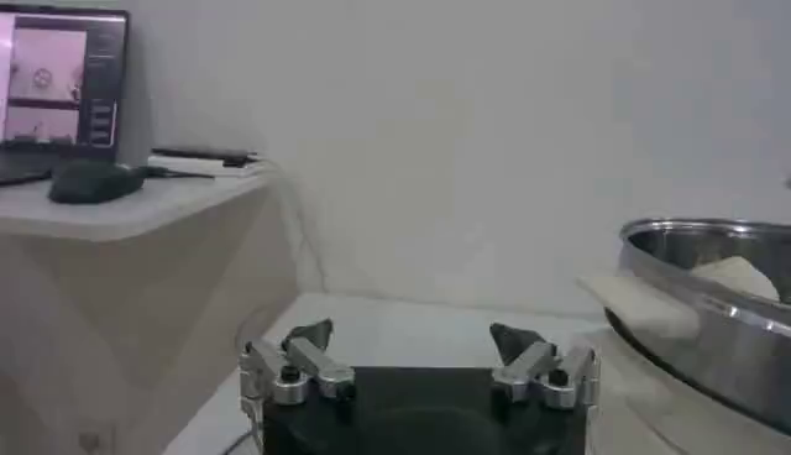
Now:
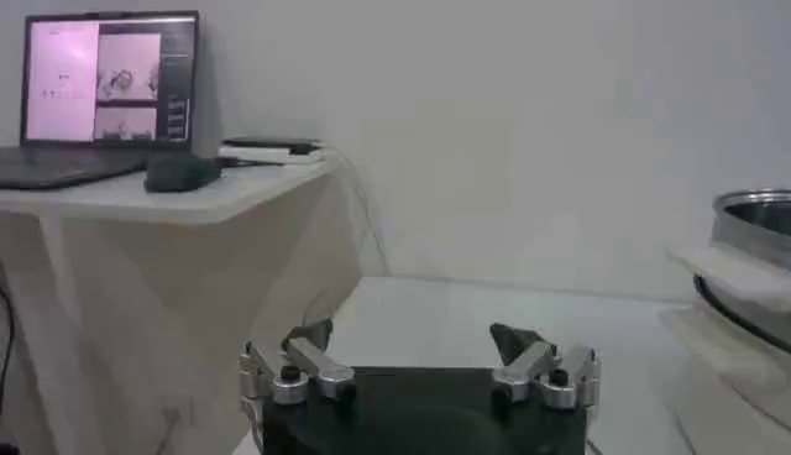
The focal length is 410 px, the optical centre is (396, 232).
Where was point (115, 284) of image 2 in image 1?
[27, 299]
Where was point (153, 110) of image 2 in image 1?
[75, 113]
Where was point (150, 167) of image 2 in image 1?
[56, 176]
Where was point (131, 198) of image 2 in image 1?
[30, 209]
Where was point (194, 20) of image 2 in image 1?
[124, 20]
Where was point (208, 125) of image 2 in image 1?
[136, 132]
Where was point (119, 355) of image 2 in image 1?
[28, 377]
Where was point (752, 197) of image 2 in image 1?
[655, 225]
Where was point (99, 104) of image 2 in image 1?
[12, 102]
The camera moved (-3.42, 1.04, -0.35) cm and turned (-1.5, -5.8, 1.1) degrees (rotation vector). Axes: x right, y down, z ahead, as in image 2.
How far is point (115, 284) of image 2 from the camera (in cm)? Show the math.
Match in image 1: (27, 299)
Lens distortion: small
Without the rotation = (27, 299) rotated by (1.5, 5.8, -1.1) degrees = (98, 289)
Disparity in x = 98 - 115 = -17 px
Pixels from centre = 98 - 396 = -298 px
Depth = (focal length * move right - pixels from centre * move ahead) / disparity = (410 * (-3.42) - (-298) * (-0.35)) / (-17) = (-1402.2 - 104.3) / (-17) = -1506.5 / (-17) = 88.6 cm
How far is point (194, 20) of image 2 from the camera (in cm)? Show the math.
Match in image 1: (124, 20)
Lens distortion: small
Without the rotation = (124, 20) rotated by (1.5, 5.8, -1.1) degrees = (173, 24)
Disparity in x = 173 - 194 = -21 px
Pixels from centre = 173 - 396 = -223 px
Depth = (focal length * move right - pixels from centre * move ahead) / disparity = (410 * (-3.42) - (-223) * (-0.35)) / (-21) = (-1402.2 - 78.05) / (-21) = -1480.25 / (-21) = 70.5 cm
